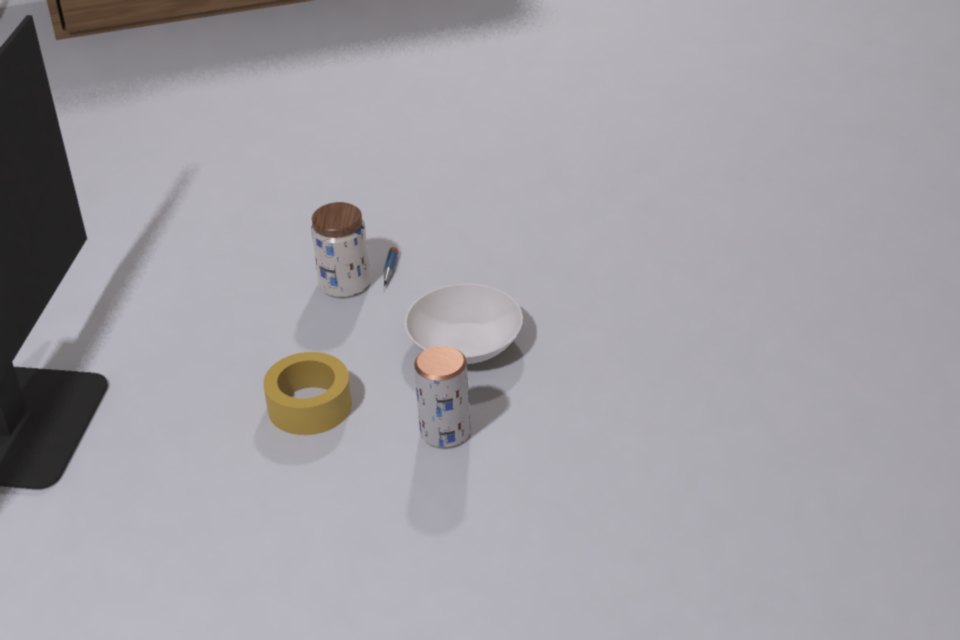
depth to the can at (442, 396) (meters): 1.9
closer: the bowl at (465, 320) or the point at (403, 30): bowl at (465, 320)
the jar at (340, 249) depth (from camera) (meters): 2.1
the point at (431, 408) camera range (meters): 1.9
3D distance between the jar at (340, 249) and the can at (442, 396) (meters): 0.4
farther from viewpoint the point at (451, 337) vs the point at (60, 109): point at (60, 109)
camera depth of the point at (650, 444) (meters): 1.9
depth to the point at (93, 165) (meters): 2.5
